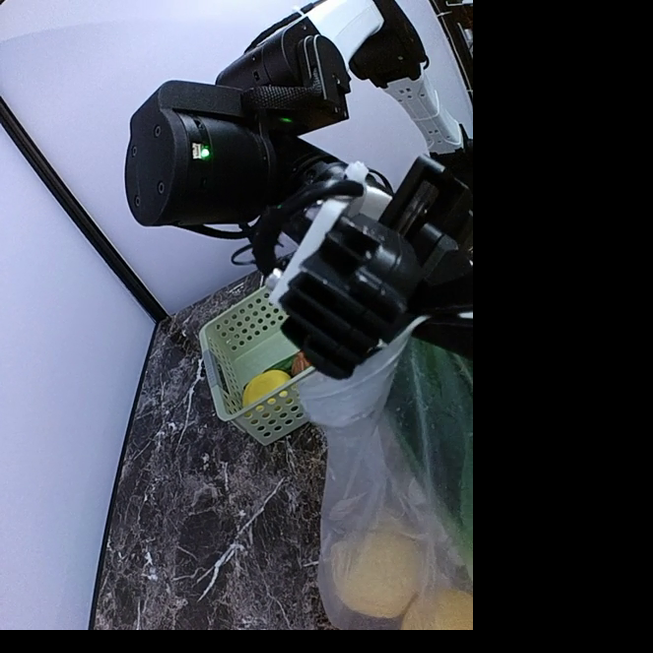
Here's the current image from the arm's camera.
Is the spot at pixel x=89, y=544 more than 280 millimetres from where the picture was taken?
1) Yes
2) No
1) Yes
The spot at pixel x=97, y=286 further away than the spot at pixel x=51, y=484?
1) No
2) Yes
2) Yes
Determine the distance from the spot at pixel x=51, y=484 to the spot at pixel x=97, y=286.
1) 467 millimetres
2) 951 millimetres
1) 467 millimetres
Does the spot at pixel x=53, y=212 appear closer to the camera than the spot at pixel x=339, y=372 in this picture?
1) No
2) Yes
1) No
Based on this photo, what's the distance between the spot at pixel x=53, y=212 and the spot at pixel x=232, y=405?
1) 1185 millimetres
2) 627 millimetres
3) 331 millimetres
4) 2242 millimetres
2) 627 millimetres
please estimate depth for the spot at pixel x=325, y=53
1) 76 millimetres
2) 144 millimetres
2) 144 millimetres
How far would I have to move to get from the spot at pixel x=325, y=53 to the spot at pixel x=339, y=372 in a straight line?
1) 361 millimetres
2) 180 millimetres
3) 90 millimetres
2) 180 millimetres
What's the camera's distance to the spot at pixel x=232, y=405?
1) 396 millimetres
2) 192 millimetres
1) 396 millimetres
